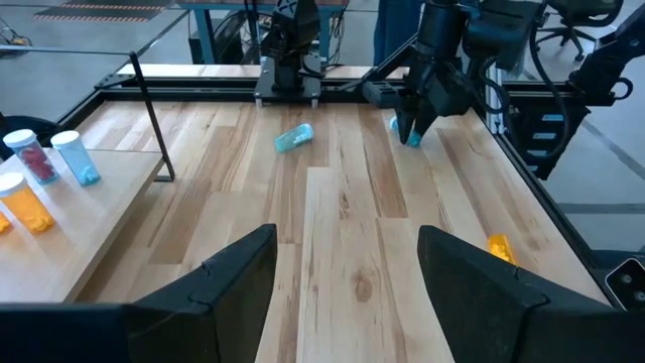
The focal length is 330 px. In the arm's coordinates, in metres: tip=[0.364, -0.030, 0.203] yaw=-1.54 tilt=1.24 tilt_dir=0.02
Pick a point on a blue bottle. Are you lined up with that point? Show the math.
Blue bottle: at (298, 135)
Going straight down, the gripper lands: below the image
Offset right in the image ≈ -0.049 m
Offset up in the image ≈ 0.379 m
Image right, in the arm's axes = (cos(yaw), sin(yaw)) = (cos(-1.54), sin(-1.54)) = (0.031, -1.000)
Image up, in the arm's axes = (-sin(yaw), cos(yaw)) = (1.000, 0.031)
Move = offset right · image right + offset up · image up = -0.049 · (0.031, -1.000) + 0.379 · (1.000, 0.031) = (0.377, 0.061) m
Goal = tip + move = (0.364, -0.030) + (0.377, 0.061) = (0.741, 0.031) m
Distance to move = √(0.377² + 0.061²) = 0.382 m
Lined up (within 0.02 m)? 0.382 ≥ 0.02, so no
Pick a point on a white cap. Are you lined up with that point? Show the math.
White cap: at (21, 137)
Going straight down, the gripper lands: below the image
Offset right in the image ≈ -0.339 m
Offset up in the image ≈ 0.233 m
Image right, in the arm's axes = (cos(yaw), sin(yaw)) = (cos(-1.54), sin(-1.54)) = (0.031, -1.000)
Image up, in the arm's axes = (-sin(yaw), cos(yaw)) = (1.000, 0.031)
Move = offset right · image right + offset up · image up = -0.339 · (0.031, -1.000) + 0.233 · (1.000, 0.031) = (0.222, 0.346) m
Goal = tip + move = (0.364, -0.030) + (0.222, 0.346) = (0.586, 0.316) m
Distance to move = √(0.222² + 0.346²) = 0.411 m
Lined up (within 0.02 m)? 0.411 ≥ 0.02, so no
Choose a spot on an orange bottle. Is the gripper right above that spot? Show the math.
Orange bottle: at (18, 198)
Going straight down, the gripper lands: below the image
Offset right in the image ≈ -0.292 m
Offset up in the image ≈ 0.151 m
Image right, in the arm's axes = (cos(yaw), sin(yaw)) = (cos(-1.54), sin(-1.54)) = (0.031, -1.000)
Image up, in the arm's axes = (-sin(yaw), cos(yaw)) = (1.000, 0.031)
Move = offset right · image right + offset up · image up = -0.292 · (0.031, -1.000) + 0.151 · (1.000, 0.031) = (0.142, 0.297) m
Goal = tip + move = (0.364, -0.030) + (0.142, 0.297) = (0.506, 0.267) m
Distance to move = √(0.142² + 0.297²) = 0.329 m
Lined up (within 0.02 m)? 0.329 ≥ 0.02, so no
